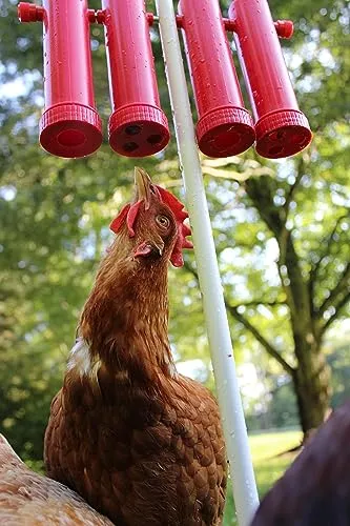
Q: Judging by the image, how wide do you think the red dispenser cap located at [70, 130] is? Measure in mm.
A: About 55 millimetres.
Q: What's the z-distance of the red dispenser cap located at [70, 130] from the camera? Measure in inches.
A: About 35.7 inches.
